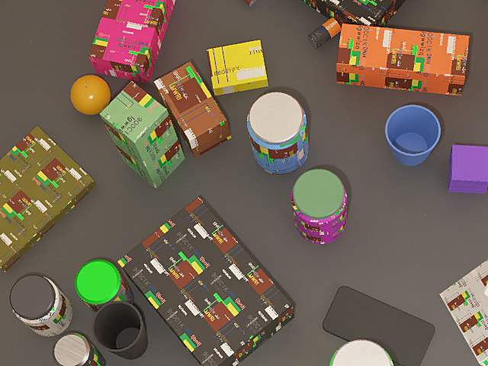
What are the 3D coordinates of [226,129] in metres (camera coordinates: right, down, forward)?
(-0.027, -0.084, 1.815)

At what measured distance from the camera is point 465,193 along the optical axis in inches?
70.48

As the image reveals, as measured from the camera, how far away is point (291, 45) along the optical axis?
1900mm

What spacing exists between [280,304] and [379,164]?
29.8 cm

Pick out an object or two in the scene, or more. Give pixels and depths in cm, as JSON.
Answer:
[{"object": "jar", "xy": [41, 305], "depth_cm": 166.6}, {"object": "box", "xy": [207, 287], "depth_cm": 168.7}]

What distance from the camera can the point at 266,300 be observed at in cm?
167.4

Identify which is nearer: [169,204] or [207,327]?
[207,327]

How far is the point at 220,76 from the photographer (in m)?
1.86

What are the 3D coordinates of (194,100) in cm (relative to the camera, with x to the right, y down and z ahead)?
(-7.7, -12.8, 180.0)

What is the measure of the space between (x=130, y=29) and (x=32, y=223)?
346mm

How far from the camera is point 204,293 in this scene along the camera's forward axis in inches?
66.33

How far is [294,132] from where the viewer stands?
170.3cm

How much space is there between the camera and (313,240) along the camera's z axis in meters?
1.76

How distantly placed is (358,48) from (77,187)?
48.9 centimetres

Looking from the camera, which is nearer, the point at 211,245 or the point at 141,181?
the point at 211,245

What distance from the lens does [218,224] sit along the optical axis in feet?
5.64

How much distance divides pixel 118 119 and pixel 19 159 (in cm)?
26.1

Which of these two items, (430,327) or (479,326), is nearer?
(479,326)
